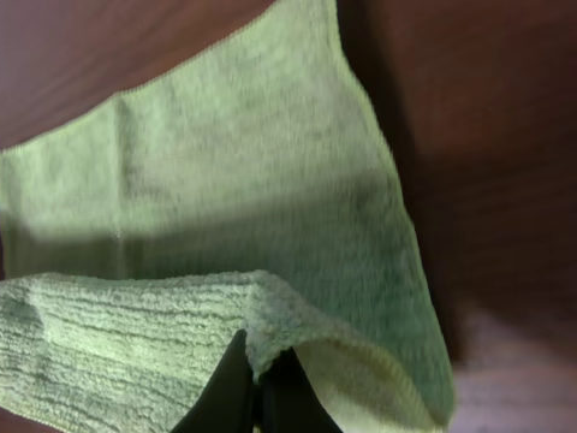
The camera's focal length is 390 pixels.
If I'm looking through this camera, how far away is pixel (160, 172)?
20.4 cm
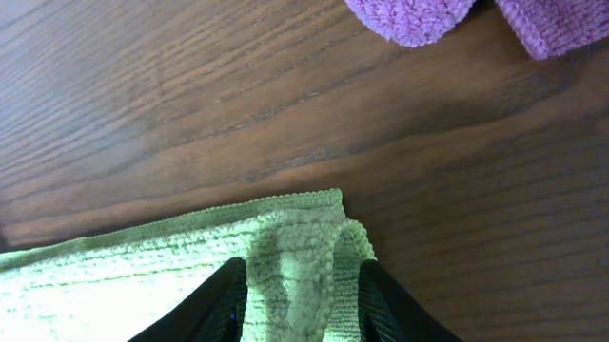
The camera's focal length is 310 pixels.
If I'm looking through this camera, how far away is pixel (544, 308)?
9.1 cm
